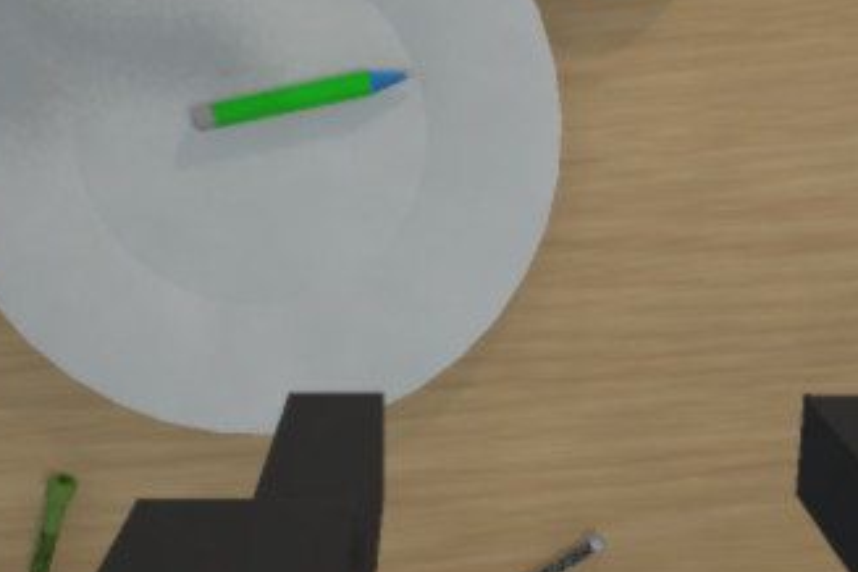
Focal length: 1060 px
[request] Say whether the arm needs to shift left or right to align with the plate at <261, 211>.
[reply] left
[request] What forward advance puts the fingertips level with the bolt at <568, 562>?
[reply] 0.272 m
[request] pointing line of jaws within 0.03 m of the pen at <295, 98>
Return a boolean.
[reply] false
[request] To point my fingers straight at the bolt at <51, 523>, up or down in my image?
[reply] down
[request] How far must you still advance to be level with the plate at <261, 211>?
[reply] 0.279 m
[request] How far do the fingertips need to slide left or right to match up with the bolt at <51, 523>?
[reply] left 0.188 m
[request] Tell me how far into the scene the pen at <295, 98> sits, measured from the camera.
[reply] 0.416 m
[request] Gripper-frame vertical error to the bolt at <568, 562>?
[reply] down 0.186 m
